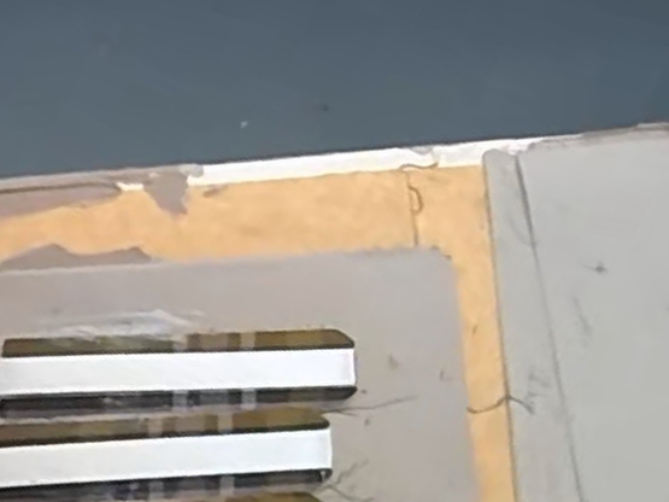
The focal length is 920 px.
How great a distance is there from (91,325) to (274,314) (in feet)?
0.246

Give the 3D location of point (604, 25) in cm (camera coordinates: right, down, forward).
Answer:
(52.3, -43.6, 178.2)

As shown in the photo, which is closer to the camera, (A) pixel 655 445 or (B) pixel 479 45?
(A) pixel 655 445

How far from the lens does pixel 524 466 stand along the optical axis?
36.2 centimetres

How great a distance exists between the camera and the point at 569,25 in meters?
1.817

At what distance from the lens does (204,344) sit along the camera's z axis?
0.373 meters

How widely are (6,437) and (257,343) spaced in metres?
0.105

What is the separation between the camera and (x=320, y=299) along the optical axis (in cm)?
37.6

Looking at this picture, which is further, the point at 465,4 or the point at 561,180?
the point at 465,4

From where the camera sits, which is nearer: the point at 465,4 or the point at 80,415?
the point at 80,415

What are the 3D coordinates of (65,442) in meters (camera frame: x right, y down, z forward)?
(-0.106, 0.075, 0.358)

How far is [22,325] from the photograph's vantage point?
372 mm

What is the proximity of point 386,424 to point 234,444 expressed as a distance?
0.060 meters

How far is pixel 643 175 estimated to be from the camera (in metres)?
0.391

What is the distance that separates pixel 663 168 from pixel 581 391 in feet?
0.336

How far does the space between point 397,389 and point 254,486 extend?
0.222 ft

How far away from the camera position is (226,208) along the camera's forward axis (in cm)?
39.2

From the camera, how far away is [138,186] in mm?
395

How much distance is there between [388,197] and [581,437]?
0.127 m

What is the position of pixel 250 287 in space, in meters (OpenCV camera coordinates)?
(-0.035, 0.015, 0.379)

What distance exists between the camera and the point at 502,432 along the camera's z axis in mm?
365
